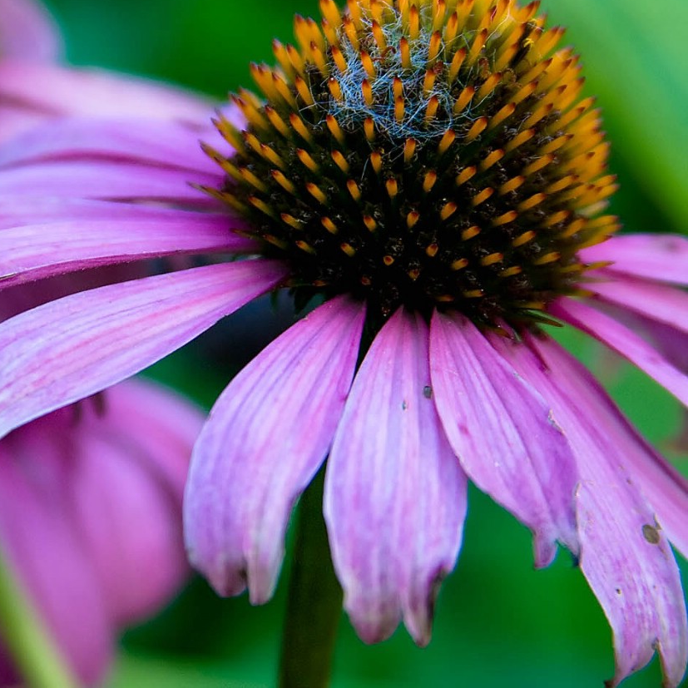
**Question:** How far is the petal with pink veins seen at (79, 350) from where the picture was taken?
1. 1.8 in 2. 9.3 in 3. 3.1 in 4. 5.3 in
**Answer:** 4.

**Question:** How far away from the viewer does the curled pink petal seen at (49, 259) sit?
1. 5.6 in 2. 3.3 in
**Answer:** 1.

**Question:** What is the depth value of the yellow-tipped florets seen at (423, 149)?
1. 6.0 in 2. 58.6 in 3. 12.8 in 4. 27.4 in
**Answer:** 1.

